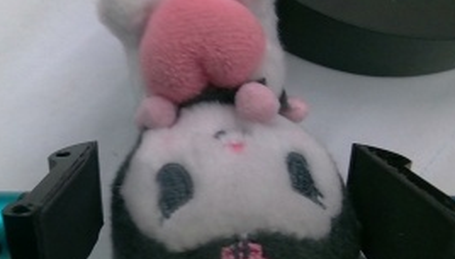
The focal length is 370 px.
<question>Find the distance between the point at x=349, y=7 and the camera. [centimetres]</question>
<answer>approximately 14.5cm</answer>
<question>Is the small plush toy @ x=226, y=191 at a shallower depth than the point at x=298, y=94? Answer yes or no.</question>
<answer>yes</answer>
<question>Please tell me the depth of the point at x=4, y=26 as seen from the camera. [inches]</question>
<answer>approximately 5.4in</answer>
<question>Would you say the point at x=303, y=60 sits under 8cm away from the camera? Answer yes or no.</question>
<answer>no</answer>
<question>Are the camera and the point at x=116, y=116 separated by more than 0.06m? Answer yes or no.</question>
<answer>yes</answer>
